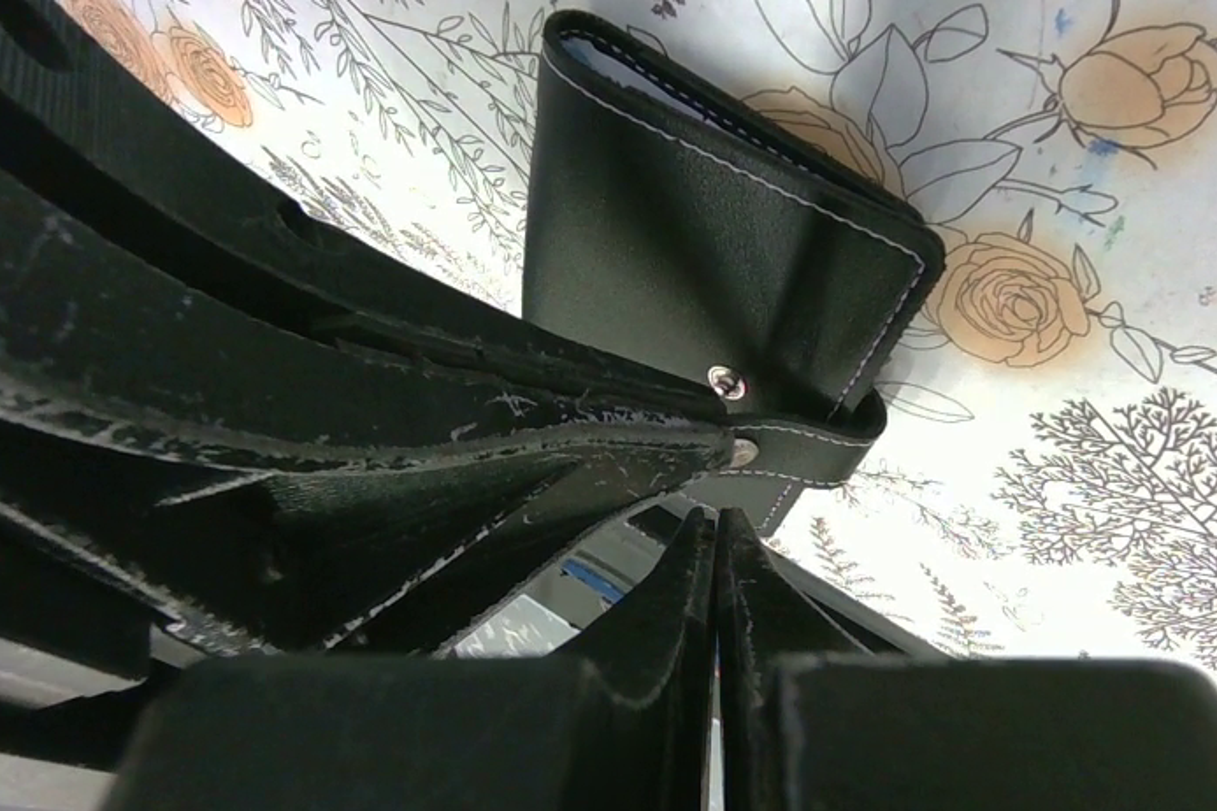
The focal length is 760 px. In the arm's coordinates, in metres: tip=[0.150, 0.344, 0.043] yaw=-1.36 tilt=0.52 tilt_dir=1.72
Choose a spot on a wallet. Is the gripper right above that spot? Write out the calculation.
Wallet: at (727, 262)
Going straight down, the gripper lands at: (763, 458)
Offset right in the picture ≈ -0.011 m
Offset up in the picture ≈ 0.043 m
Picture right, in the arm's axes = (cos(yaw), sin(yaw)) = (cos(-1.36), sin(-1.36)) = (0.209, -0.978)
Picture up, in the arm's axes = (-sin(yaw), cos(yaw)) = (0.978, 0.209)
Move = offset right × picture right + offset up × picture up = -0.011 × (0.209, -0.978) + 0.043 × (0.978, 0.209) = (0.040, 0.020) m
New position = tip + move = (0.150, 0.344) + (0.040, 0.020) = (0.190, 0.364) m
Length of the move = √(0.040² + 0.020²) = 0.045 m
Lined up (within 0.02 m)? 0.045 ≥ 0.02, so no
